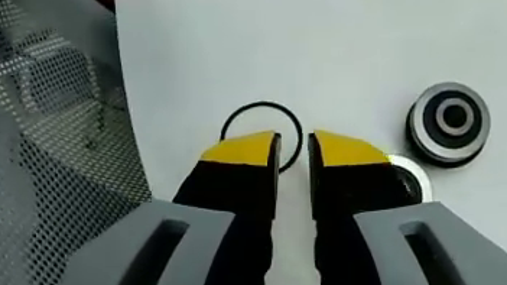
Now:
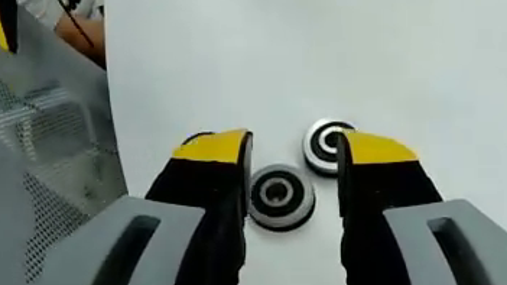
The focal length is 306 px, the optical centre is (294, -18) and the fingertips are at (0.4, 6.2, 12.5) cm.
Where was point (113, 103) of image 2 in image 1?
[123, 54]
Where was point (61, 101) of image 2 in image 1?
[60, 49]
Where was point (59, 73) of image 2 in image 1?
[54, 16]
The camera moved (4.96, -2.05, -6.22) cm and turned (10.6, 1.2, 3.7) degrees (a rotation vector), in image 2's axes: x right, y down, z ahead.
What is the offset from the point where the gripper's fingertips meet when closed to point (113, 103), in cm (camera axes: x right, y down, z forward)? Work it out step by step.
Match in image 1: (123, 54)
Lens distortion: too large to triangulate
Depth by eye ≈ 24.0 cm
Right of the camera ≈ -17.4 cm
Down from the camera ≈ 11.6 cm
Offset = (right, down, depth) - fingertips = (-17.4, 11.6, 24.0) - (0.4, 6.2, 12.5) = (-17.8, 5.4, 11.5) cm
Would the fingertips close on that exact spot? no
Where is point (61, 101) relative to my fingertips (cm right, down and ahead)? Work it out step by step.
Match in image 1: (60, 49)
Lens distortion: too large to triangulate
Depth by eye ≈ 19.6 cm
Right of the camera ≈ -20.5 cm
Down from the camera ≈ 10.5 cm
Offset = (right, down, depth) - fingertips = (-20.5, 10.5, 19.6) - (0.4, 6.2, 12.5) = (-20.9, 4.3, 7.1) cm
Would the fingertips close on that exact spot? no
